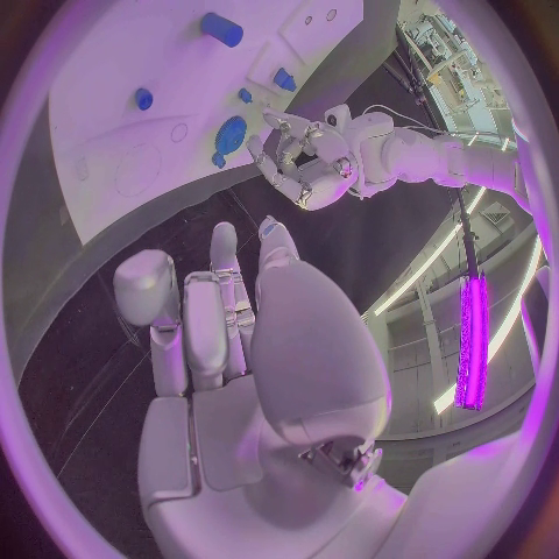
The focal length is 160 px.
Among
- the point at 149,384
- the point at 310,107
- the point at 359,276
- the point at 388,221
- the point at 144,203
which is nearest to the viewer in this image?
the point at 144,203

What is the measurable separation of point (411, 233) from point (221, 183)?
3.532 ft

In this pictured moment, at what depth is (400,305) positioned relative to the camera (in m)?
2.393

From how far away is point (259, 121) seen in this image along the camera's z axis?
0.831ft

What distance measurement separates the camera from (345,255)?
0.931 meters

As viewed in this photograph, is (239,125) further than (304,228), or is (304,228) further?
(304,228)

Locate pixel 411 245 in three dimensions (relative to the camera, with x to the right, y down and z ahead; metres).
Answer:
(0.898, -0.175, 0.781)

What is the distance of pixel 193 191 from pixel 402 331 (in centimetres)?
318.1

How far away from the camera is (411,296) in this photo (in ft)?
7.094

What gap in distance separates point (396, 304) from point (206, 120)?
332.7 centimetres

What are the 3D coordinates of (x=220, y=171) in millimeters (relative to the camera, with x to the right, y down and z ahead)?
(-117, -188, 303)

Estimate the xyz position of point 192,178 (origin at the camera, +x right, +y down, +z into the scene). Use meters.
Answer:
(-0.147, -0.145, 0.241)

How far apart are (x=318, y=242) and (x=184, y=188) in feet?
2.660

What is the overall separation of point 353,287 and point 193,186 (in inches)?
40.97

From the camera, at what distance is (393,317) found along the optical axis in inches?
93.27

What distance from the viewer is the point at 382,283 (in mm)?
945

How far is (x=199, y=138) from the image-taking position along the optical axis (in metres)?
0.180

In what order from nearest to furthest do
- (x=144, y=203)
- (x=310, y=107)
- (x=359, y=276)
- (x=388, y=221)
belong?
(x=144, y=203) → (x=310, y=107) → (x=388, y=221) → (x=359, y=276)

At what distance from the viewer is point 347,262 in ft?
3.108

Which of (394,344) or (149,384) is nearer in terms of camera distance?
(149,384)

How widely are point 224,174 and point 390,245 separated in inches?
39.01

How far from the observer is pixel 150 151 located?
0.424 feet

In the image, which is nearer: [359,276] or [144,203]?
[144,203]
